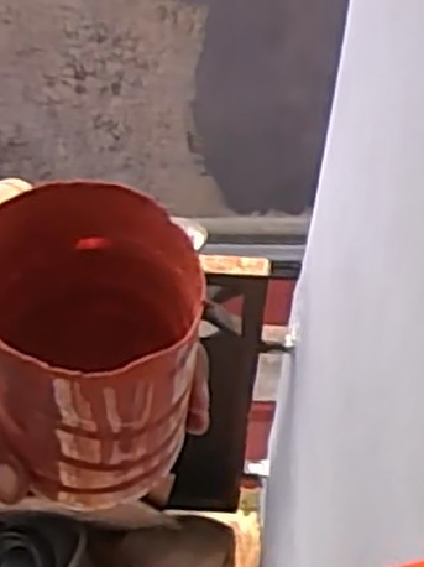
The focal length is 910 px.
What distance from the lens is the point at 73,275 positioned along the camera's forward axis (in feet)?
1.288

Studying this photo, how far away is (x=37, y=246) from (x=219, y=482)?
160.4 cm

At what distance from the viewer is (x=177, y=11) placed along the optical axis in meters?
2.665

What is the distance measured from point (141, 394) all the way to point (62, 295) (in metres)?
0.101

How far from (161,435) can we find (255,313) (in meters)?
1.162

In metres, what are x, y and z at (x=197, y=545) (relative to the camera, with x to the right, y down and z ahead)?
(-0.034, 0.591, 2.007)

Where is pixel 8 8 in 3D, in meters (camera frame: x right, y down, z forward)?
(-0.584, -0.783, 2.670)

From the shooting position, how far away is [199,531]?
6.630 feet

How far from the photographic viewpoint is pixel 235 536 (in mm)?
2096

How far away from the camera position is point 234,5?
8.628 ft

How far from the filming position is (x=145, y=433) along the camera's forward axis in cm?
34.4

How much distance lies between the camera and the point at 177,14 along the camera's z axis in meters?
2.675

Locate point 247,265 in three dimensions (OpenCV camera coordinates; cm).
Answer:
(5.5, -2.5, 138.6)

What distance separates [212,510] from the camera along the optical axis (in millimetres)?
2056

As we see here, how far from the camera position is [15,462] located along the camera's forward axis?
0.369 meters
